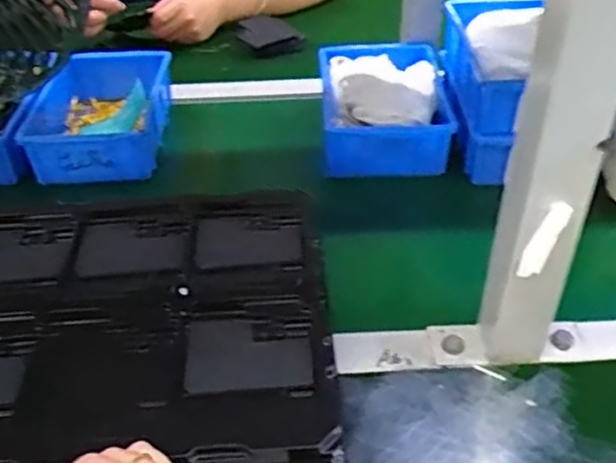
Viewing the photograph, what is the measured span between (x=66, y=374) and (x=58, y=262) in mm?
123

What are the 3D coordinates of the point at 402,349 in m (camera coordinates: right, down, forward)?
(0.074, 0.093, 0.538)

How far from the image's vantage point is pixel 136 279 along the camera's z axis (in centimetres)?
56.5

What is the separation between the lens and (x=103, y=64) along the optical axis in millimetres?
788

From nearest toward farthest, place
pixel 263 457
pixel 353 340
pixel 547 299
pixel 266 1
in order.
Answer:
pixel 263 457
pixel 547 299
pixel 353 340
pixel 266 1

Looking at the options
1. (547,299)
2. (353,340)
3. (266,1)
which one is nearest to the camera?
(547,299)

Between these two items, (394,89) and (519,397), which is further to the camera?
(394,89)

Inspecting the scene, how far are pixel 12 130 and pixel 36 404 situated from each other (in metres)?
0.32

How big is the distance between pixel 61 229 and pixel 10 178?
0.546 ft

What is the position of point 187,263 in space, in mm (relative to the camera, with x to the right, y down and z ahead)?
(-102, 27, 577)

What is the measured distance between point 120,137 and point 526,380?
444mm

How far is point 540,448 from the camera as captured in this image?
0.47 m

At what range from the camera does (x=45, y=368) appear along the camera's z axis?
1.638ft

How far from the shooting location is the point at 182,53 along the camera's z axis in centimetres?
96.2

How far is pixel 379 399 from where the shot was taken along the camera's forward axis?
1.669 ft

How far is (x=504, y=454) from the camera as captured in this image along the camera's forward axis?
0.47 meters

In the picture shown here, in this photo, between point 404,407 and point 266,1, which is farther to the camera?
point 266,1

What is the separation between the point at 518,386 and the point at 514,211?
0.14 m

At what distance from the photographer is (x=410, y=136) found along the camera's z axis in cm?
68.4

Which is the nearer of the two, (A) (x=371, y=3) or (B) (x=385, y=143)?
(B) (x=385, y=143)

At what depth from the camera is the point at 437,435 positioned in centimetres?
48.2

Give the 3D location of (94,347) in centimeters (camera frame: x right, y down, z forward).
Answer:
(-16.1, 8.7, 51.5)

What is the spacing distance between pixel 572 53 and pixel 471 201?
1.188 ft
